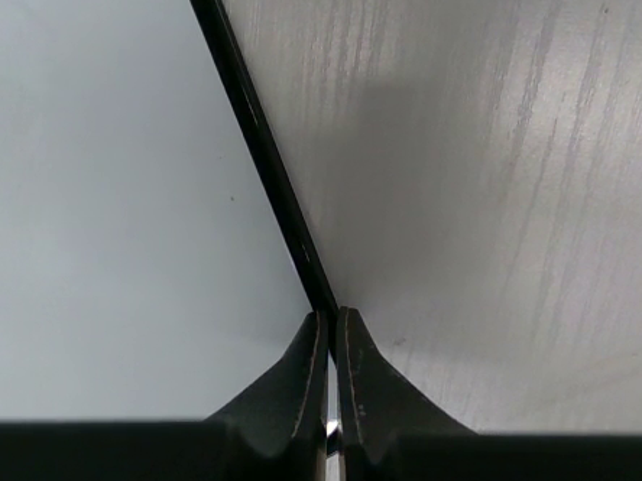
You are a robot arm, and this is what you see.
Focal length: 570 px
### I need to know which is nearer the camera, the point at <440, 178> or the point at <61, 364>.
The point at <440, 178>

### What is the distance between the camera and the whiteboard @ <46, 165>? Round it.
Roughly 14 cm

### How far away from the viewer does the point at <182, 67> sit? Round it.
Roughly 13 cm

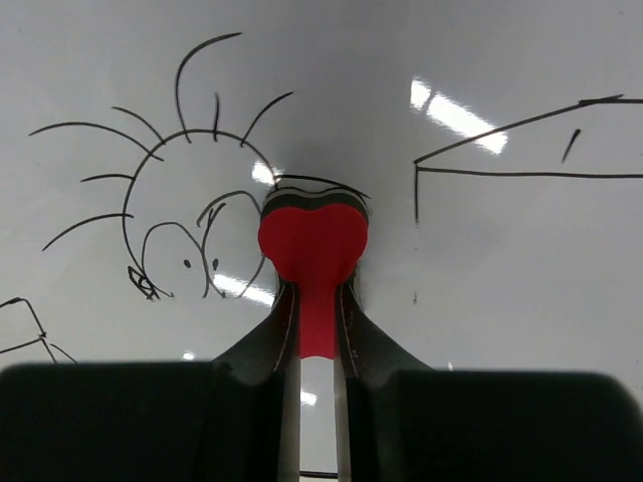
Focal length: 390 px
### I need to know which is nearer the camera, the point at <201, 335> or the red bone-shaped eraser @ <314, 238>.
The red bone-shaped eraser @ <314, 238>

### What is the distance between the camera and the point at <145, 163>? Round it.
Roughly 14 cm

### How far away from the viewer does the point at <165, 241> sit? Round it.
Roughly 16 cm

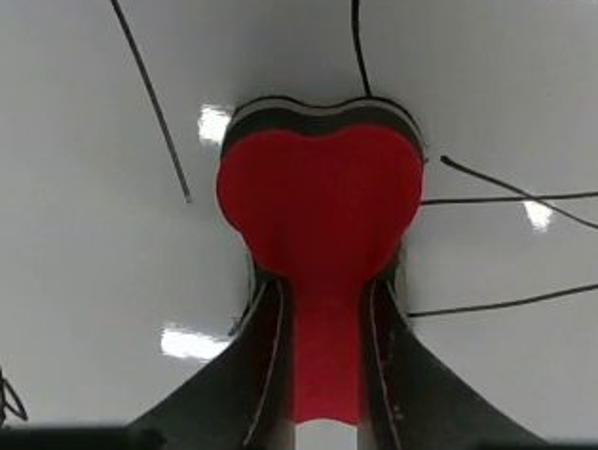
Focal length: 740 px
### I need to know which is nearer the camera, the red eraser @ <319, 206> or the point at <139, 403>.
The red eraser @ <319, 206>

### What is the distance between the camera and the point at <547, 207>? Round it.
Roughly 15 cm

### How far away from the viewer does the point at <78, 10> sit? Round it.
Roughly 14 cm

